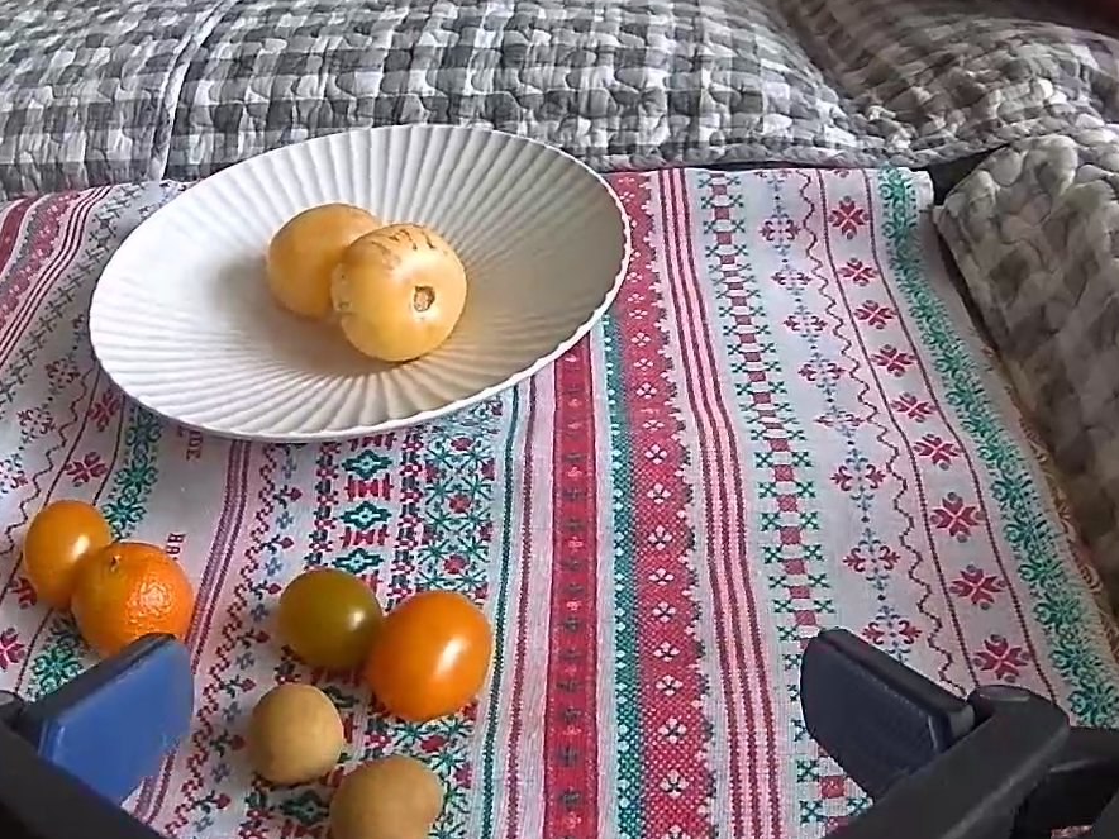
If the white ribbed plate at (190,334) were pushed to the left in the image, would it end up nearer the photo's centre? no
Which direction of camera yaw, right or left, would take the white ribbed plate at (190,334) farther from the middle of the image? right
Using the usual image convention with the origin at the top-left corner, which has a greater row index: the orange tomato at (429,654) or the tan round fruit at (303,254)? the orange tomato
